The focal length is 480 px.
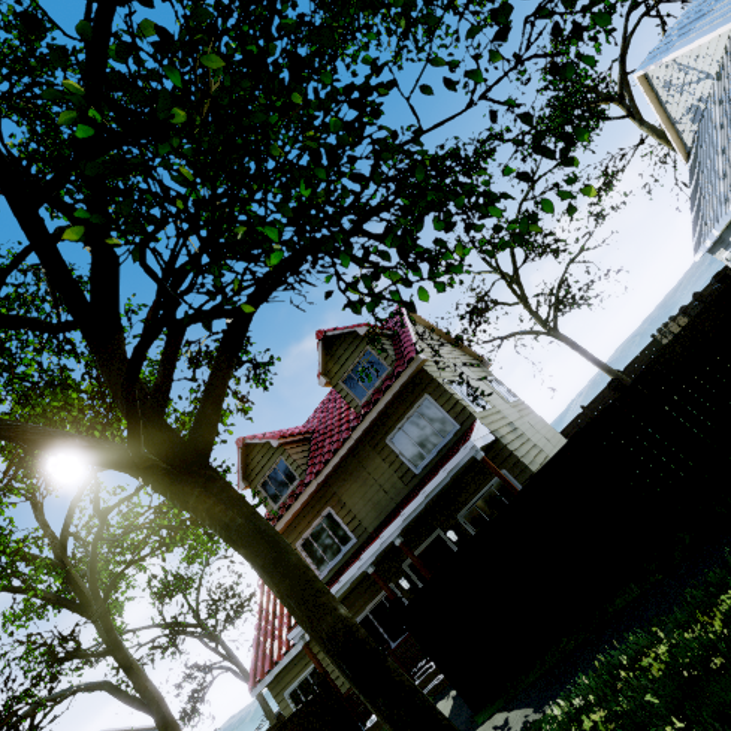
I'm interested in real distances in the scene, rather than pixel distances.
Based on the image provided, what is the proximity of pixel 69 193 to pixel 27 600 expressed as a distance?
18.2 m

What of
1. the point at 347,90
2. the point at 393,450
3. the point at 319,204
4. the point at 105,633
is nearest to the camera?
the point at 347,90

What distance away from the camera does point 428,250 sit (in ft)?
15.4

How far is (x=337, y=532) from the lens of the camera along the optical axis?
15.6 metres

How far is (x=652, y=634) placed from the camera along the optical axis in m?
5.77

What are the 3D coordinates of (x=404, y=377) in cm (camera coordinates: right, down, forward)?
(115, 34, 1402)

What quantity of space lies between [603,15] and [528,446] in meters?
12.4

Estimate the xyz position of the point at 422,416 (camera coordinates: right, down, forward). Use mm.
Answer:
(1703, 1503, 14329)

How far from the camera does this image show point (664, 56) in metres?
16.6

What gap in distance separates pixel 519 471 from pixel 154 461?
9.92 meters

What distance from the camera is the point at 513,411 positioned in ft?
57.3

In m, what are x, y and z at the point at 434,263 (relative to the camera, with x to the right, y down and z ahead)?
(0.65, -0.96, 4.46)

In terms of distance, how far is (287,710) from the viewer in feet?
57.3

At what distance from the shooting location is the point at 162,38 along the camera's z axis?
2564 mm

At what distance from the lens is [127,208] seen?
3838 millimetres

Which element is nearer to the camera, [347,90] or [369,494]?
[347,90]

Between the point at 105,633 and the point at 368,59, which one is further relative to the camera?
the point at 105,633

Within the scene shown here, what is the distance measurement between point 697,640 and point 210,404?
6381 mm

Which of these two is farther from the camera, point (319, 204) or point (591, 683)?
point (591, 683)

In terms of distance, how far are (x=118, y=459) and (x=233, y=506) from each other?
1566 mm

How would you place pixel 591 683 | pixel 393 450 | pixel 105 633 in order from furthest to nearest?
pixel 105 633, pixel 393 450, pixel 591 683

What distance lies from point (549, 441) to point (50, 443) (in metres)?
15.8

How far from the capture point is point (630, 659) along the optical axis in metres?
5.78
